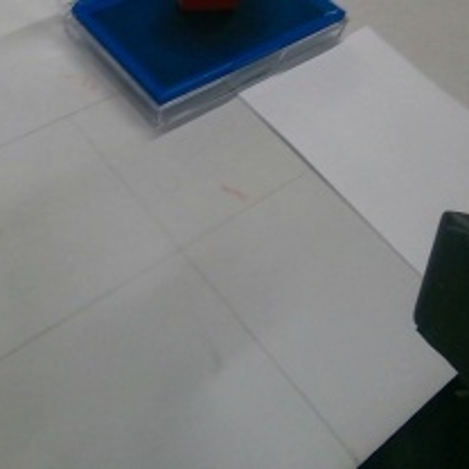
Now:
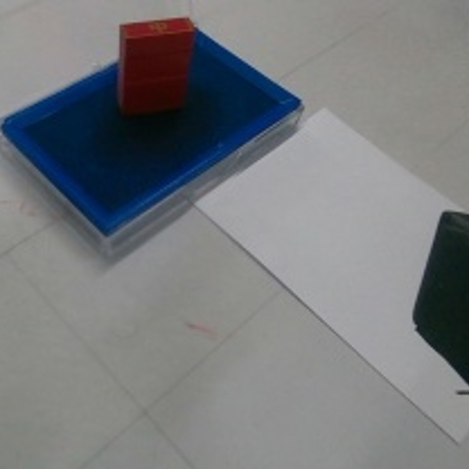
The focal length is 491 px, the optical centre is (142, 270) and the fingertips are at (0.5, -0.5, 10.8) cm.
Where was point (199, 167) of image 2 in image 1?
[246, 58]
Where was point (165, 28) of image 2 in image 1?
out of view
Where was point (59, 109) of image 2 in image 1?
out of view
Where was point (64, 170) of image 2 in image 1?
[125, 48]
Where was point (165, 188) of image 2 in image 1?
[215, 71]
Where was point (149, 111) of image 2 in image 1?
[205, 9]
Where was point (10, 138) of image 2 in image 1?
[79, 19]
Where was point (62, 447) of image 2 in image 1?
[106, 267]
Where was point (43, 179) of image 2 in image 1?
[106, 55]
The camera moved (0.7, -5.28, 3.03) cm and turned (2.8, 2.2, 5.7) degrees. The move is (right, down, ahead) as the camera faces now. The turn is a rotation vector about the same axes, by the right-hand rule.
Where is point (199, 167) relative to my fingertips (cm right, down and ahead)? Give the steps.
Match in image 1: (246, 58)
Lens distortion: small
Corrected for the turn = (246, 58) rotated by (-2.8, -2.2, -5.7) degrees = (205, 79)
Shift in y = 79 - 167 = -88 px
Pixels from centre = 79 - 270 = -191 px
Depth = (focal length * move down - pixels from centre * move ahead) / shift = (491 * (-5.28) - (-191) * 3.03) / (-88) = (-2592.48 - (-578.73)) / (-88) = -2013.75 / (-88) = 22.9 cm
Right of the camera = (x - centre x) * depth / focal length = (199 - 142) * 22.9 / 491 = 2.7 cm
Down from the camera = (y - centre y) * depth / focal length = (167 - 270) * 22.9 / 491 = -4.8 cm
From the fingertips = (right, down, depth) - fingertips = (2.7, -4.8, 22.9) - (0.5, -0.5, 10.8) = (2.2, -4.3, 12.1) cm
Between the fingers? no
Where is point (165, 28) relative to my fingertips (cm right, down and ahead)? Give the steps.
Match in image 1: out of view, so can't triangulate
Depth by eye ~ 21.0 cm
Right of the camera ~ 1.0 cm
Down from the camera ~ -10.5 cm
From the fingertips = (right, down, depth) - fingertips = (1.0, -10.5, 21.0) - (0.5, -0.5, 10.8) = (0.5, -10.0, 10.2) cm
Between the fingers? no
